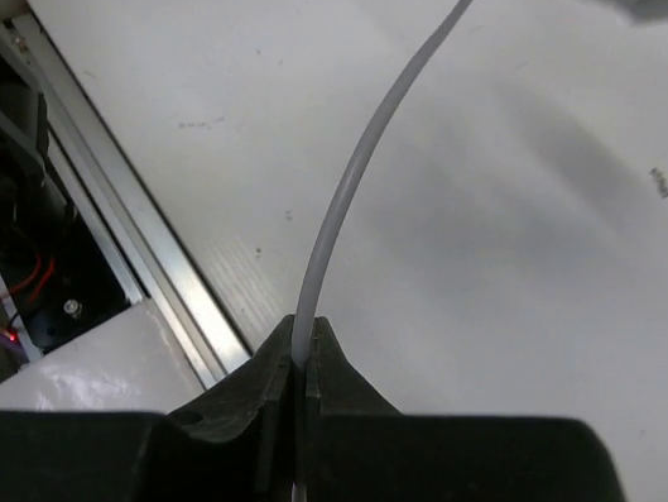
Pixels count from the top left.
Seen from the camera, which is farther off, the spot at [433, 393] or the spot at [370, 41]?
=> the spot at [370, 41]
For this image, determine the depth of the spot at [552, 58].
=> 51.5 centimetres
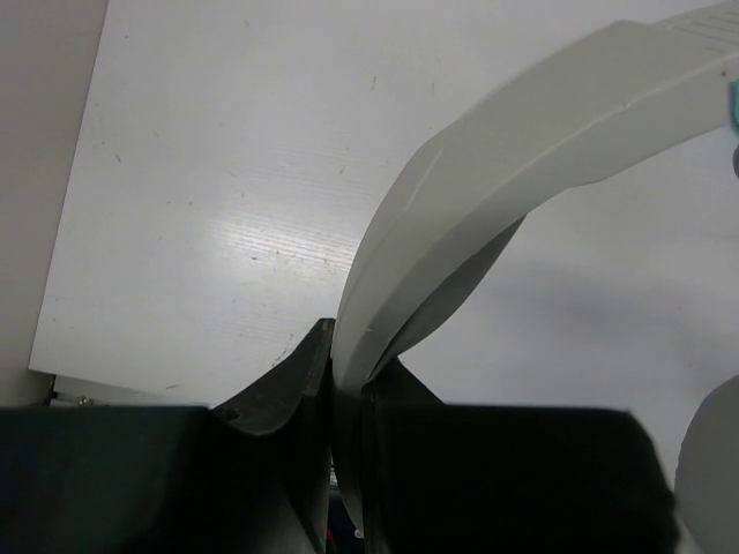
Seen from the camera, which is farther off, the spot at [358, 301] or the spot at [670, 379]?
=> the spot at [670, 379]
For this image, determine the depth of the spot at [718, 484].
=> 15.9 centimetres
